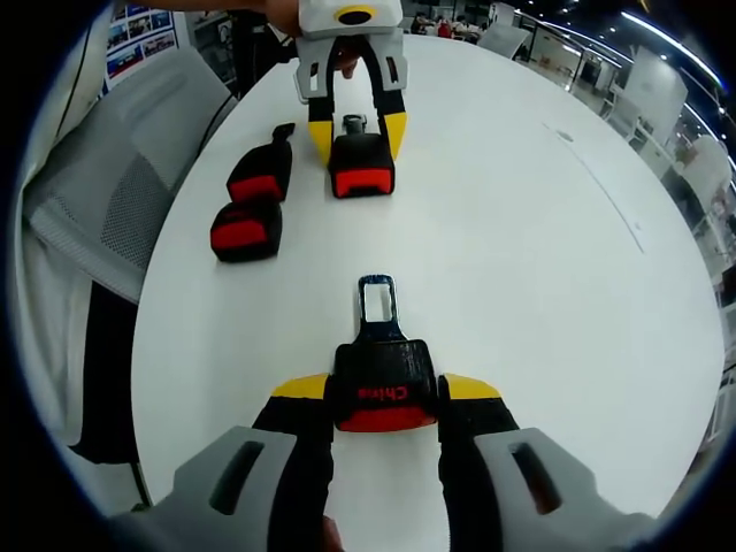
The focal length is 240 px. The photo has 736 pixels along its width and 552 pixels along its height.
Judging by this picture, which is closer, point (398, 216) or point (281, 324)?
point (281, 324)

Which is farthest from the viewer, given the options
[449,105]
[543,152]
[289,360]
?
[449,105]

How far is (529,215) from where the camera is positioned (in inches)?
7.64

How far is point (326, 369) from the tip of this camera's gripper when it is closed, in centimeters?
3.4

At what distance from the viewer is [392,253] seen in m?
0.170

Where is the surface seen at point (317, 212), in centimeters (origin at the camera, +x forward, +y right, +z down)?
(18.9, -4.6, -5.3)

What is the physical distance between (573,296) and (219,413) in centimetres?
27.4

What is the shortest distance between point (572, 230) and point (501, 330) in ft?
0.509

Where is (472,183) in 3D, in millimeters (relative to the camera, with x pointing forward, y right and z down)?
(210, 93, -91)

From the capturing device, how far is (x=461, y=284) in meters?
0.159

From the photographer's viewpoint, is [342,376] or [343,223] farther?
[343,223]

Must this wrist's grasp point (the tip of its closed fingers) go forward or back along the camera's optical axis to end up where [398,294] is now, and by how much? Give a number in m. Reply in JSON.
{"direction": "forward", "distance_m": 0.029}

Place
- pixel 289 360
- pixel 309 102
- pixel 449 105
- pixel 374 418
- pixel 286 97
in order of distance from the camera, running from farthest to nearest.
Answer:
pixel 286 97
pixel 449 105
pixel 309 102
pixel 289 360
pixel 374 418

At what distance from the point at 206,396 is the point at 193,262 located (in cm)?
11.1

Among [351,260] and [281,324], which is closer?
[281,324]

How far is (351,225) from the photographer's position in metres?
0.182

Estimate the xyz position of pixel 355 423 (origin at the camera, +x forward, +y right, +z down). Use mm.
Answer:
(102, -9, 69)

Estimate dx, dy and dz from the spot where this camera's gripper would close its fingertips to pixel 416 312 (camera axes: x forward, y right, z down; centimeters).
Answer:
(2.3, 2.2, -4.0)

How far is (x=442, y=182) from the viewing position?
0.209 m

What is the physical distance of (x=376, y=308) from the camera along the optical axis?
14.6cm

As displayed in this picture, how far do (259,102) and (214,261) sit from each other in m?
0.362

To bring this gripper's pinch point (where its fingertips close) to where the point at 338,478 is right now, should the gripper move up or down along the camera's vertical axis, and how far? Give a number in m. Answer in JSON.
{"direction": "down", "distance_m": 0.048}

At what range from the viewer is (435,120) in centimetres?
26.9

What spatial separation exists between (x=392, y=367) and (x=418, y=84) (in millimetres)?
463

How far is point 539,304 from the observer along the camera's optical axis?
0.151 m

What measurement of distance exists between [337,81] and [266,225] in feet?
1.343

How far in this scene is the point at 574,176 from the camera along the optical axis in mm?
244
